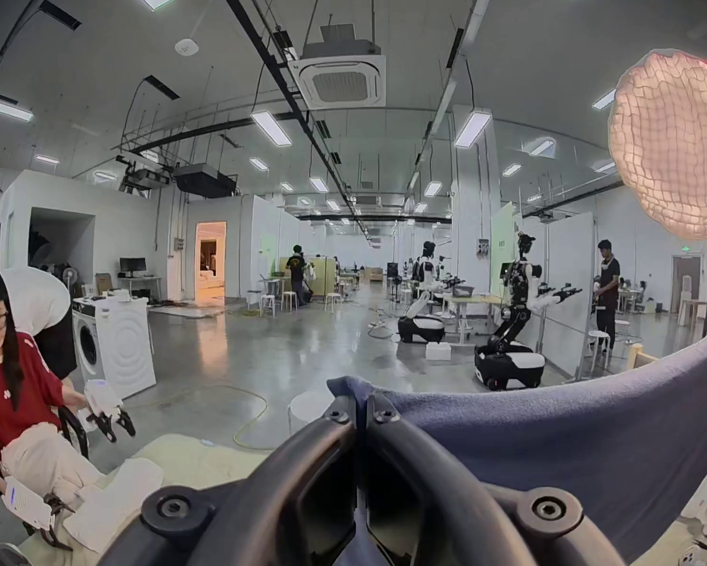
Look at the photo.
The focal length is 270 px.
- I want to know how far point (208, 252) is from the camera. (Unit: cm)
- 683cm
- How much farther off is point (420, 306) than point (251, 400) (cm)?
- 188cm
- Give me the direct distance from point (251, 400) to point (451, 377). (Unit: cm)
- 203cm
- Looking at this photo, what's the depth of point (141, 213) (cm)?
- 563cm
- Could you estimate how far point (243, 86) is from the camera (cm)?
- 451cm
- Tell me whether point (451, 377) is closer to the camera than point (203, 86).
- yes
